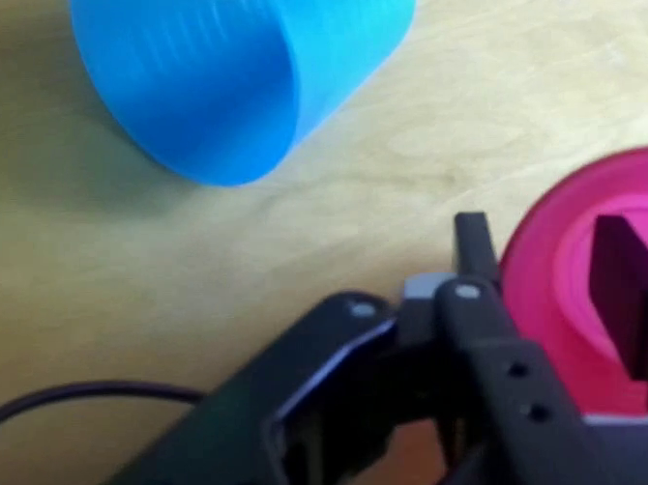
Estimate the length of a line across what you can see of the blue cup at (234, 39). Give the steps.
Real size ≈ 9.6 cm
Edges: (78, 45), (405, 33)
Size in the image = √((405 − 78)² + (45 − 33)²) = 327 px
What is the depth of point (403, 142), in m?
0.252
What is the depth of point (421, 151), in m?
0.253
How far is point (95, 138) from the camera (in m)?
0.204
